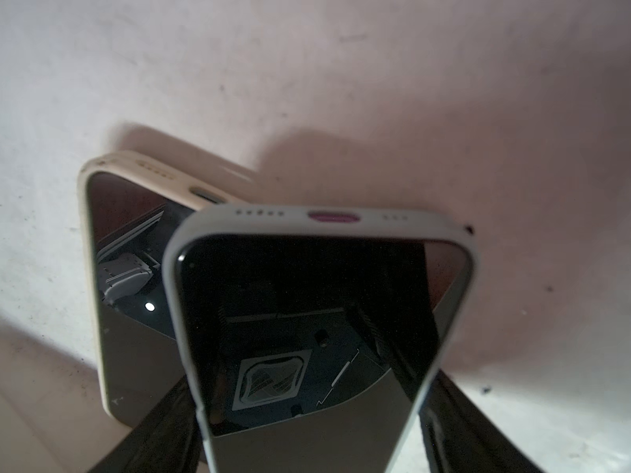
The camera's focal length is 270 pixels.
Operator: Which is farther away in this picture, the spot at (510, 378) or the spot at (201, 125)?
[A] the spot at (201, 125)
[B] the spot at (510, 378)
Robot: [B]
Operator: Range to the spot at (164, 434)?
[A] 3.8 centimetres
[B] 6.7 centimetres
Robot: [B]
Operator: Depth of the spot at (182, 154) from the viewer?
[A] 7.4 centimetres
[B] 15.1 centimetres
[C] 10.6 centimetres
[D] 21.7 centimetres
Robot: [A]
